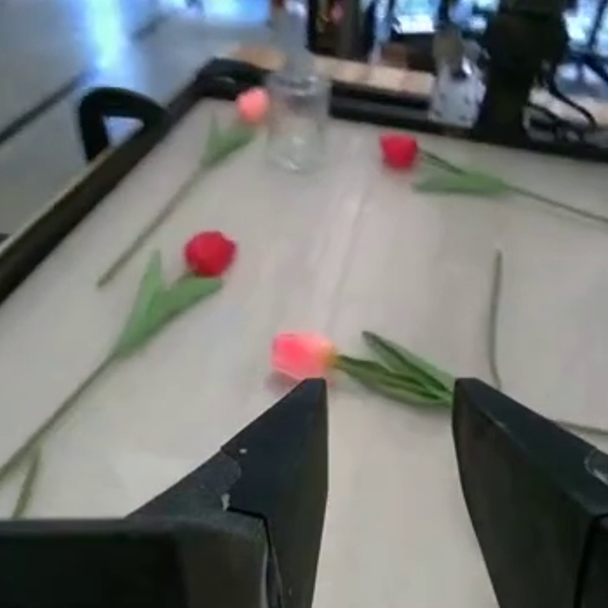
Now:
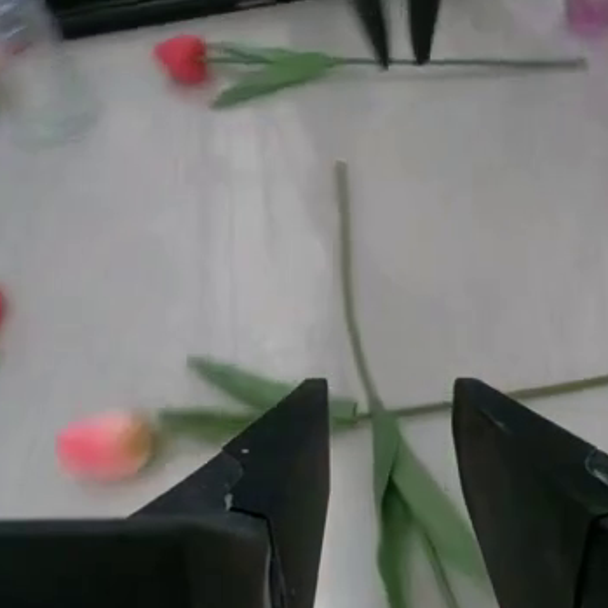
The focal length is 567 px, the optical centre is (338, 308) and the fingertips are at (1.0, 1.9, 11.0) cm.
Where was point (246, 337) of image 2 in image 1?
[408, 332]
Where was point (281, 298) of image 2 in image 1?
[438, 318]
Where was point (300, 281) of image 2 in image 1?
[454, 313]
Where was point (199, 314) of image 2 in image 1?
[375, 307]
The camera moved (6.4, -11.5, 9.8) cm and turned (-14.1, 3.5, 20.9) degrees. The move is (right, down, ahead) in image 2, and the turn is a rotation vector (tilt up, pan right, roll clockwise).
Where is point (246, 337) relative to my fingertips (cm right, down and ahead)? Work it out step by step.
In image 1: (408, 332)
Lens distortion: small
Without the rotation = (408, 332) rotated by (14.1, -3.5, -20.9) degrees = (353, 173)
Shift in y = 173 − 337 = -164 px
Pixels from centre = 173 − 308 = -135 px
Depth = (focal length × move down − pixels from centre × move ahead) ÷ shift = (567 × (-11.5) − (-135) × 9.8) ÷ (-164) = (-6520.5 − (-1323)) ÷ (-164) = -5197.5 ÷ (-164) = 31.7 cm
Right of the camera = (x − centre x) × depth ÷ focal length = (246 − 338) × 31.7 ÷ 567 = -5.1 cm
Down from the camera = (y − centre y) × depth ÷ focal length = (337 − 308) × 31.7 ÷ 567 = 1.6 cm
Offset = (right, down, depth) − fingertips = (-5.1, 1.6, 31.7) − (1.0, 1.9, 11.0) = (-6.1, -0.3, 20.7) cm
Between the fingers? no
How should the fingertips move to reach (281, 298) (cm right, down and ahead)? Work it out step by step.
In image 1: (438, 318)
Lens distortion: small
Without the rotation = (438, 318) rotated by (14.1, -3.5, -20.9) degrees = (377, 148)
Shift in y = 148 − 298 = -150 px
Pixels from centre = 148 − 308 = -160 px
Depth = (focal length × move down − pixels from centre × move ahead) ÷ shift = (567 × (-11.5) − (-160) × 9.8) ÷ (-150) = (-6520.5 − (-1568)) ÷ (-150) = -4952.5 ÷ (-150) = 33.0 cm
Right of the camera = (x − centre x) × depth ÷ focal length = (281 − 338) × 33.0 ÷ 567 = -3.3 cm
Down from the camera = (y − centre y) × depth ÷ focal length = (298 − 308) × 33.0 ÷ 567 = -0.6 cm
Offset = (right, down, depth) − fingertips = (-3.3, -0.6, 33.0) − (1.0, 1.9, 11.0) = (-4.3, -2.5, 22.0) cm
Between the fingers? no
